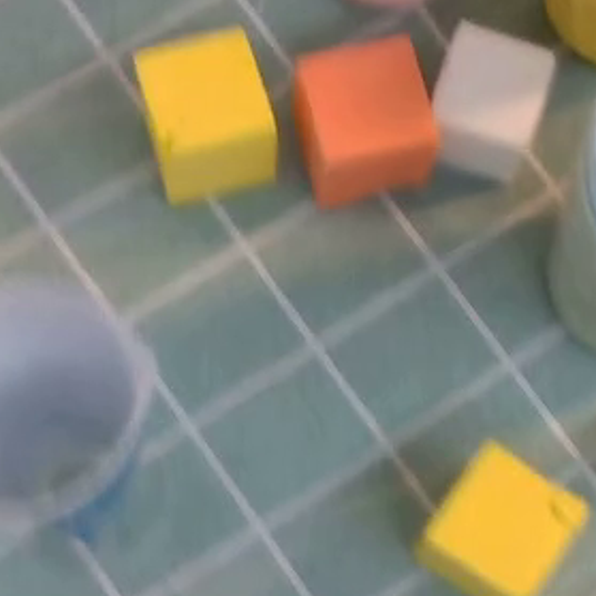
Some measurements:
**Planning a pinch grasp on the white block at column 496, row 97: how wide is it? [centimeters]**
3.3 centimeters

